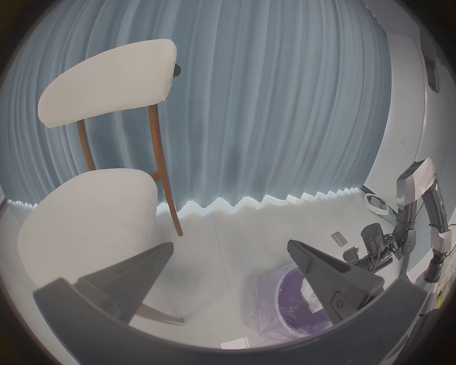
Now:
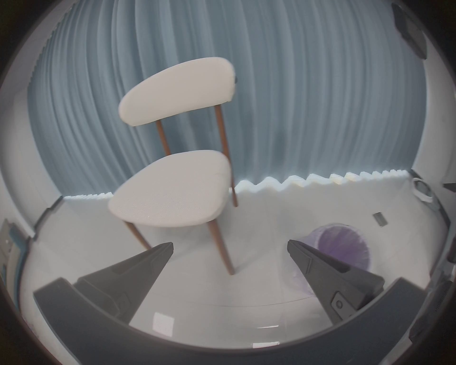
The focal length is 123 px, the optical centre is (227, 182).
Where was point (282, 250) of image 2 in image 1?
[240, 290]
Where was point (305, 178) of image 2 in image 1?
[260, 200]
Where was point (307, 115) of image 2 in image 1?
[266, 132]
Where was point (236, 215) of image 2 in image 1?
[181, 247]
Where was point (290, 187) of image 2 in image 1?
[243, 209]
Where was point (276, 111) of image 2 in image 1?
[233, 124]
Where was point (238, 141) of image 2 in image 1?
[184, 155]
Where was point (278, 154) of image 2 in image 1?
[231, 174]
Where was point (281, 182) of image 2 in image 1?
[233, 204]
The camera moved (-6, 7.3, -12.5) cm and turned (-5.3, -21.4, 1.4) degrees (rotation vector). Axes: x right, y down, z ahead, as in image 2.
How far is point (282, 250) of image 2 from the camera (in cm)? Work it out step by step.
In image 1: (240, 290)
Lens distortion: too large to triangulate
Estimated depth ≈ 53.6 cm
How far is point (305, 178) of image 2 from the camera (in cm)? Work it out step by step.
In image 1: (260, 200)
Lens distortion: too large to triangulate
Estimated depth ≈ 87.5 cm
